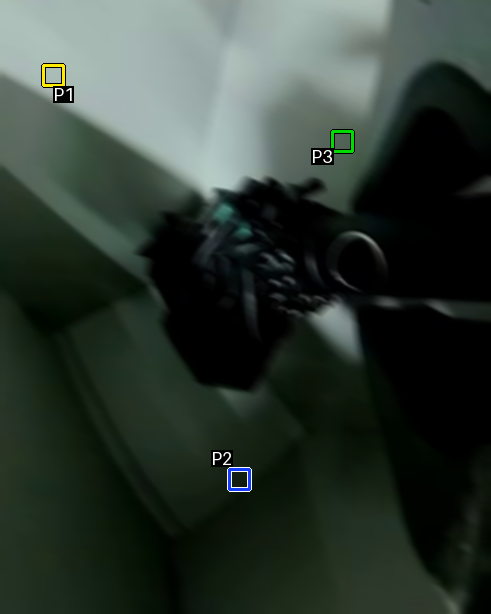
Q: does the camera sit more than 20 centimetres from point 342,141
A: No
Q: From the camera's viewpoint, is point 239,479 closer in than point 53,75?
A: No
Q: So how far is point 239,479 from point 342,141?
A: 32.8 centimetres
